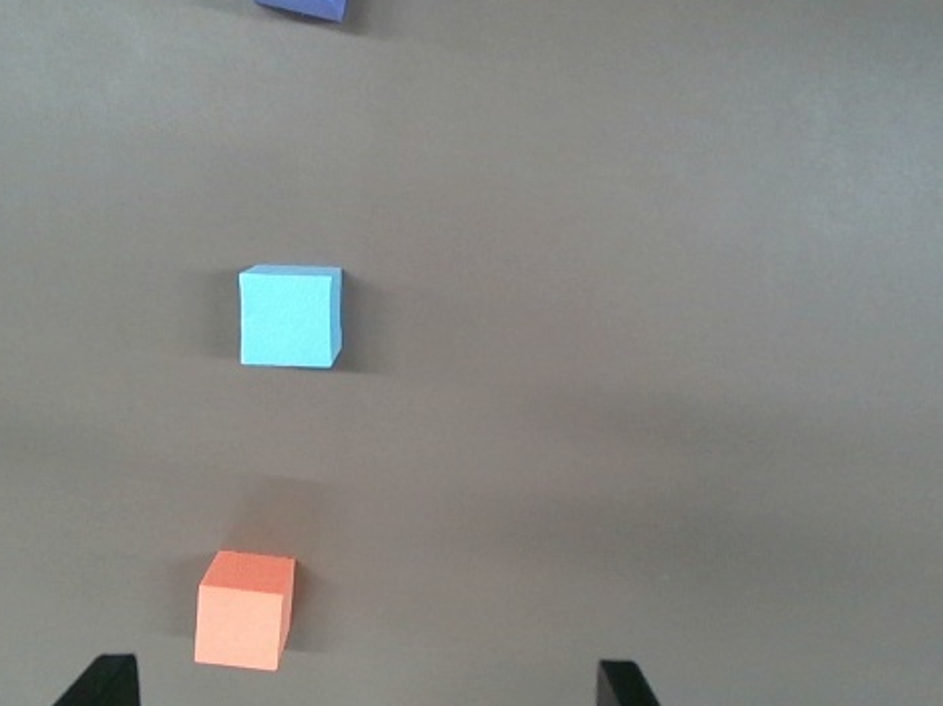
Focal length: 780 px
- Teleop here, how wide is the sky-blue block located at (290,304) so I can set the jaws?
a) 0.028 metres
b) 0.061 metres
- b) 0.061 metres
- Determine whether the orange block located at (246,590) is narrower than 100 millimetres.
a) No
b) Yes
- b) Yes
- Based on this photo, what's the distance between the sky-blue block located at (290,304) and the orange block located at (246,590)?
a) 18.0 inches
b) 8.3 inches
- b) 8.3 inches
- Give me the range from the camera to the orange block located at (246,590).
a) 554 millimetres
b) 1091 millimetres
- a) 554 millimetres
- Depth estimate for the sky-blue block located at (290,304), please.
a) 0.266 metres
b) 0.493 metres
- b) 0.493 metres
